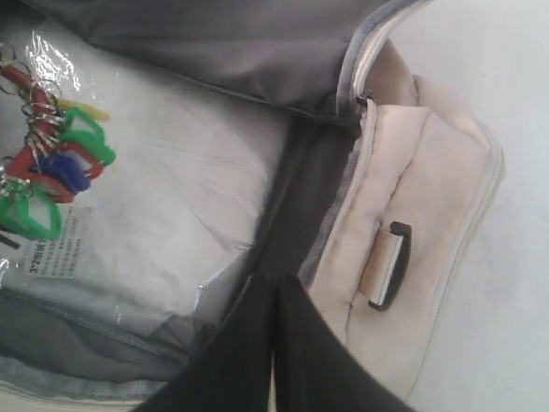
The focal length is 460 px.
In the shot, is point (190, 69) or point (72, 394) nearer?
point (72, 394)

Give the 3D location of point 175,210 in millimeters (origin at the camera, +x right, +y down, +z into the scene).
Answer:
(-67, 3, 312)

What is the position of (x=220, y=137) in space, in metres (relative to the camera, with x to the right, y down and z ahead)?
(-0.039, -0.050, 0.332)

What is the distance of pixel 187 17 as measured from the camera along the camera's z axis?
30.4 centimetres

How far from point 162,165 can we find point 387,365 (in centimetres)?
19.3

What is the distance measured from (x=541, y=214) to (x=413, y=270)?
22.3 centimetres

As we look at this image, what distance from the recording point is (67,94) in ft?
1.061

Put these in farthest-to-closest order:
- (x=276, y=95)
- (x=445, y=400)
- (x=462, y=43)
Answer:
(x=462, y=43)
(x=445, y=400)
(x=276, y=95)

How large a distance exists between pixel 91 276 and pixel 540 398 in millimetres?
352

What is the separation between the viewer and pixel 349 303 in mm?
258

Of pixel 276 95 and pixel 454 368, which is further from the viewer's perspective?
pixel 454 368

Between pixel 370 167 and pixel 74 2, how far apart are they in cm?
22.5

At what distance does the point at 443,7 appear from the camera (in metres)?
0.471

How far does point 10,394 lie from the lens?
8.77 inches

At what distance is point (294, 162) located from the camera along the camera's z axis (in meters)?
0.337

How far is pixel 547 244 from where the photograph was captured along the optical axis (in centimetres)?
41.0

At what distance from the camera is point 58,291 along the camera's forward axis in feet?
0.905

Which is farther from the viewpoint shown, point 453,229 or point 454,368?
point 454,368

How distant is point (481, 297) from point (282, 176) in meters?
0.203

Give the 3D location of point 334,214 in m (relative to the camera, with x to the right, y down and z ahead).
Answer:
(0.031, 0.004, 0.240)

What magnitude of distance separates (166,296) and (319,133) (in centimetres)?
15.4

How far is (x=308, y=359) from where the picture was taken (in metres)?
0.080

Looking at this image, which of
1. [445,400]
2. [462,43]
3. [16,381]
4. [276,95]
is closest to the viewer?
[16,381]
